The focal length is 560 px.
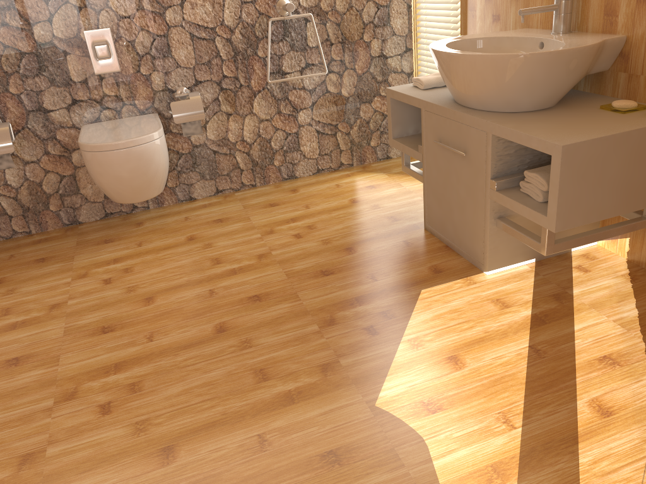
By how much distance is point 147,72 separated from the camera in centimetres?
276

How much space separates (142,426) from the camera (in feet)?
5.01

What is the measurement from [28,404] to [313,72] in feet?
6.97

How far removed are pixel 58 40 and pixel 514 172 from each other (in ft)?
6.92

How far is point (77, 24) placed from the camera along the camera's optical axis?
2.58 m

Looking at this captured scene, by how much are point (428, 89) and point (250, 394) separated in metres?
1.49

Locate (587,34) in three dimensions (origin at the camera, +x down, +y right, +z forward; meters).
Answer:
(-0.72, 0.91, 1.93)

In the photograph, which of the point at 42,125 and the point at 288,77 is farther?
the point at 288,77

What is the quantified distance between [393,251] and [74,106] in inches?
66.9

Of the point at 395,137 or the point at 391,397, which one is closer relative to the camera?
the point at 391,397

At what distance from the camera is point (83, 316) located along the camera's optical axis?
209cm

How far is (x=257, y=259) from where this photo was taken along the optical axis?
7.77ft

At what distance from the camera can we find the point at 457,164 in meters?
2.08

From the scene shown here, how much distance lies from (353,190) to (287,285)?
1.01m

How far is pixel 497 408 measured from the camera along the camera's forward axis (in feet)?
4.76

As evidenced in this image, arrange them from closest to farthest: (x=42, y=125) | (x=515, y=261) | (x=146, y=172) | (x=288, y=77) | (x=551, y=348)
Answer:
(x=551, y=348) → (x=515, y=261) → (x=146, y=172) → (x=42, y=125) → (x=288, y=77)

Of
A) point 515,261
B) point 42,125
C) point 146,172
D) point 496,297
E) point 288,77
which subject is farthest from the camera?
point 288,77

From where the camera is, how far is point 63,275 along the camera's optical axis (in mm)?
2428

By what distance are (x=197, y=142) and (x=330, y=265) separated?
1.17m

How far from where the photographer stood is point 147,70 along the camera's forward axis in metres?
2.76

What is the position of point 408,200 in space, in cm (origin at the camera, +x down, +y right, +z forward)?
(-21, 43, 280)

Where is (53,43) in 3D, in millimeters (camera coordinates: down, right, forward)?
(-915, -1244, 2581)

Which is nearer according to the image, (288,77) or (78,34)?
(78,34)
